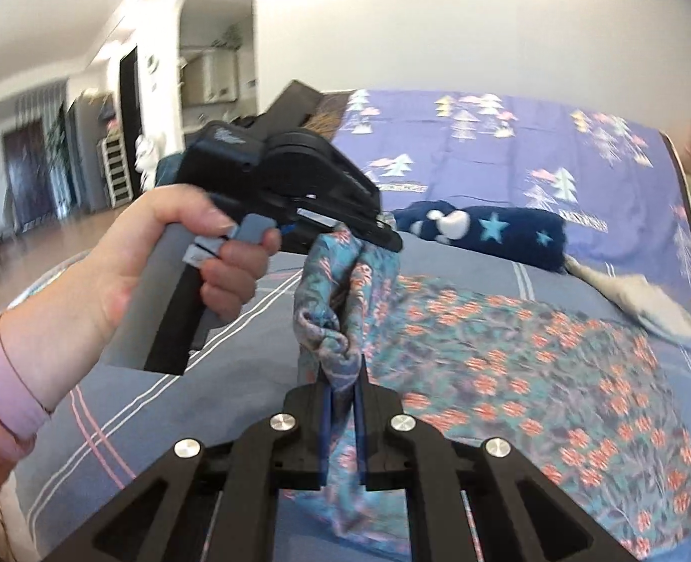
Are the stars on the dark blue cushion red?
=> No, the stars on the dark blue cushion are light blue.
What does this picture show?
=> A hand holding a black and grey gripper device that is pinching a flowery cloth over a bed.
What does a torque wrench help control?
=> How tightly a bolt is turned
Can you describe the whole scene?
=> A bed with a grey-blue striped cover fills most of the view, with a flowery cloth spread on it and a purple tree-print fabric at its far end. A hand on the left holds a dark gripper device that lifts part of the cloth, while black gripper fingers reach in from the bottom. Behind the bed on the left, a room with a wooden-looking floor and a dark door can be seen.
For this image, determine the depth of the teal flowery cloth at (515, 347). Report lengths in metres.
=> 0.27 meters.
